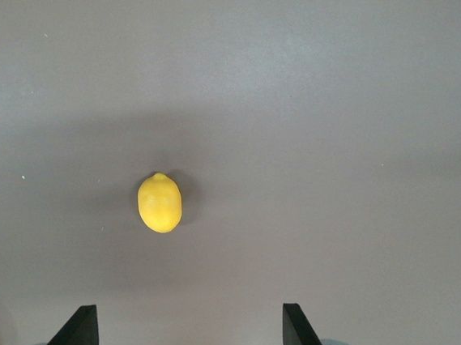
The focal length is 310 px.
Input: If you measured the lemon with a tape, what would you get along its longest side?
Output: The longest visible dimension of the lemon is 0.089 meters.
Input: 0.04 meters wide hole, the lemon pass or not
Output: no
